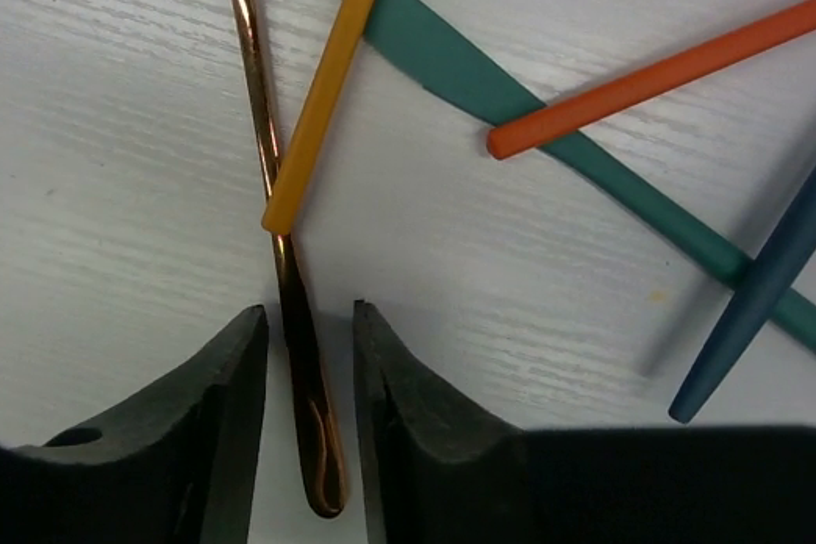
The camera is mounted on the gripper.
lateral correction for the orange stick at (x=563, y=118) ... right: 55 millimetres
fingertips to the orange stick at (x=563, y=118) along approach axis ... 22 millimetres
